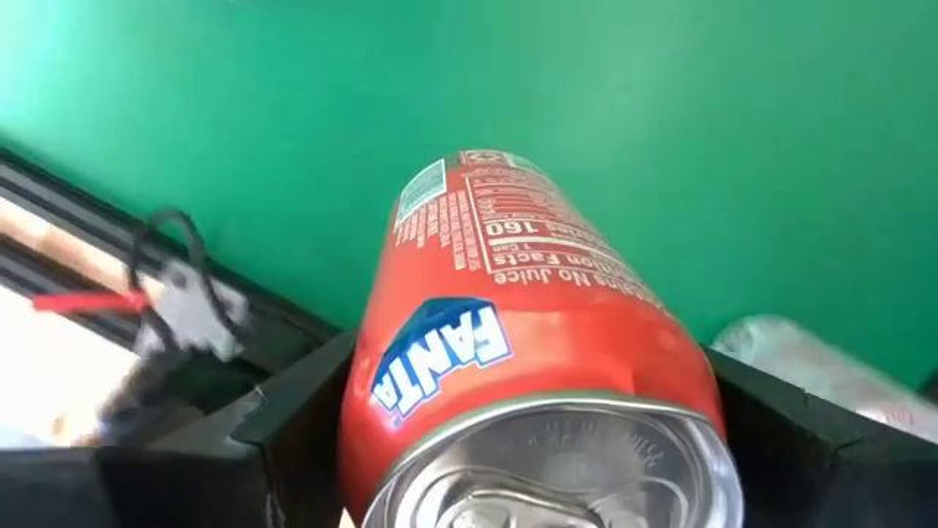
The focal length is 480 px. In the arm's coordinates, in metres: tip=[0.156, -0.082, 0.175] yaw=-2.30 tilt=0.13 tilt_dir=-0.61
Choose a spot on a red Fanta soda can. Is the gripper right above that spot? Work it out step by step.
Red Fanta soda can: pixel (535, 373)
Spot straight below the gripper: (516, 351)
Error right in the image ≈ -0.001 m
Error up in the image ≈ 0.016 m (measured parallel to the ground, though from here the point appears below the landing spot)
Image right, in the arm's axes = (cos(yaw), sin(yaw)) = (cos(-2.30), sin(-2.30)) = (-0.666, -0.746)
Image up, in the arm's axes = (-sin(yaw), cos(yaw)) = (0.746, -0.666)
Move = error right × image right + error up × image up = -0.001 × (-0.666, -0.746) + 0.016 × (0.746, -0.666) = (0.013, -0.010) m
Target = tip + move = (0.156, -0.082) + (0.013, -0.010) = (0.169, -0.092) m
Length of the move = √(0.013² + (-0.010)²) = 0.016 m
Lined up (within 0.02 m)? 0.016 < 0.02, so yes
